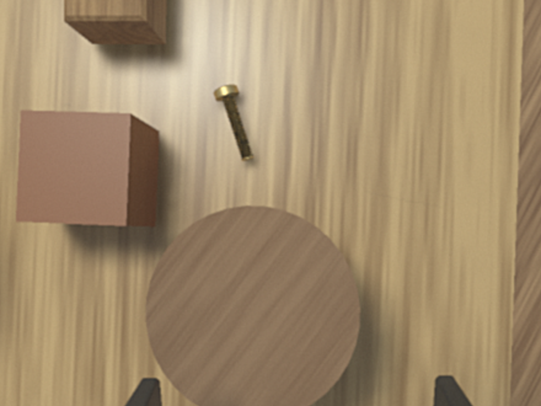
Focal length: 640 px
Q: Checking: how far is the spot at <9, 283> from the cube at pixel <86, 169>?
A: 2.8 inches
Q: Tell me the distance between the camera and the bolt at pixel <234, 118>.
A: 9.5 inches
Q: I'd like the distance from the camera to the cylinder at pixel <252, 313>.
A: 7.2 inches
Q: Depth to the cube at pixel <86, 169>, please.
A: 8.5 inches
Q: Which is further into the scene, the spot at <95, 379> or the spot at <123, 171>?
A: the spot at <95, 379>
